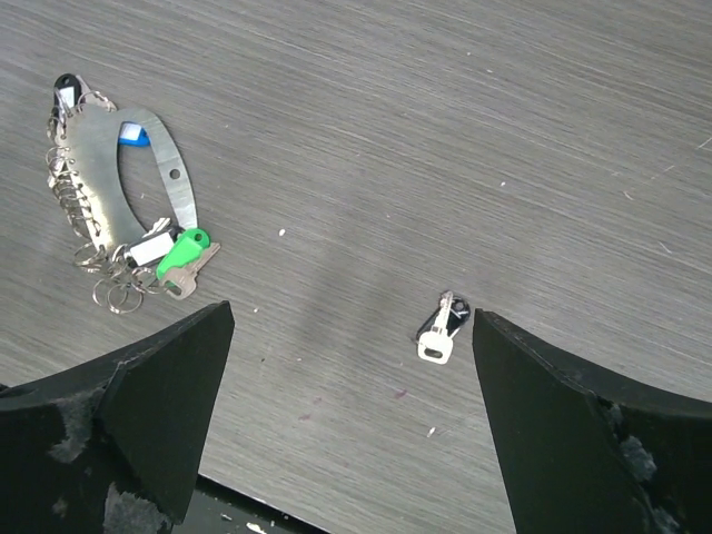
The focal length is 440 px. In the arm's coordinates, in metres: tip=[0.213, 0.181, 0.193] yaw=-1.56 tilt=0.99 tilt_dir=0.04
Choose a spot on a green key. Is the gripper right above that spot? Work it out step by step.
Green key: at (194, 241)
Where the gripper would land: (367, 318)
Offset right in the image: about -0.127 m
Offset up in the image: about 0.056 m
Image right, in the arm's axes = (cos(yaw), sin(yaw)) = (cos(-1.56), sin(-1.56)) = (0.011, -1.000)
Image up, in the arm's axes = (-sin(yaw), cos(yaw)) = (1.000, 0.011)
Move = offset right * image right + offset up * image up = -0.127 * (0.011, -1.000) + 0.056 * (1.000, 0.011) = (0.055, 0.128) m
New position = tip + move = (0.213, 0.181) + (0.055, 0.128) = (0.268, 0.309) m
Distance to move = sqrt(0.055^2 + 0.128^2) = 0.139 m
Lined up (within 0.02 m)? 0.139 >= 0.02, so no
